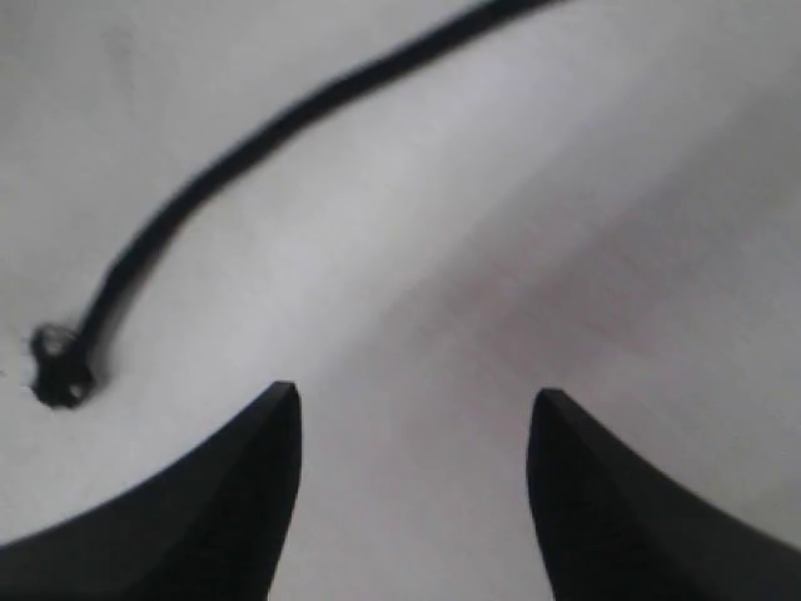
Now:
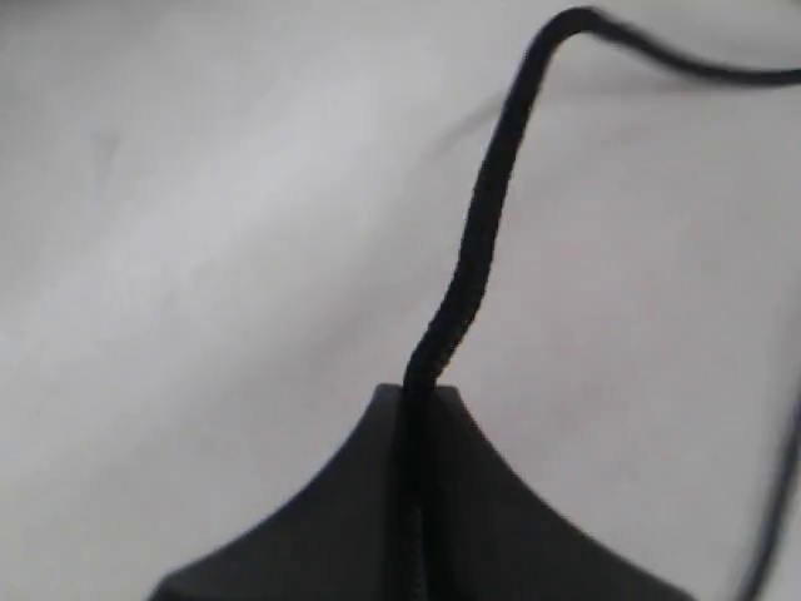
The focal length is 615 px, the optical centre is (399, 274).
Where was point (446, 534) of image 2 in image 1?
on the gripper
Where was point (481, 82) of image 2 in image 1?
out of view
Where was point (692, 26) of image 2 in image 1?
out of view
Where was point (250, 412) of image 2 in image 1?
[372, 409]
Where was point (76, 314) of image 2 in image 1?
[154, 298]
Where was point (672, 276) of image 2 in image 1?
out of view
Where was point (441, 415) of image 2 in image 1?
on the gripper
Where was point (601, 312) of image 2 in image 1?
out of view
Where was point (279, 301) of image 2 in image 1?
[387, 256]
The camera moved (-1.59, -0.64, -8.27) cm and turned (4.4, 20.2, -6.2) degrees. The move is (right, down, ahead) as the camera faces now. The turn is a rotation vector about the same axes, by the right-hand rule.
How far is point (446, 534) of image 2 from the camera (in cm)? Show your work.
In image 1: it moves with the camera, so can't triangulate
Estimated depth ≈ 7.2 cm
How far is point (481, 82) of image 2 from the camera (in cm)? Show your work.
In image 1: out of view, so can't triangulate
Estimated depth ≈ 24.3 cm
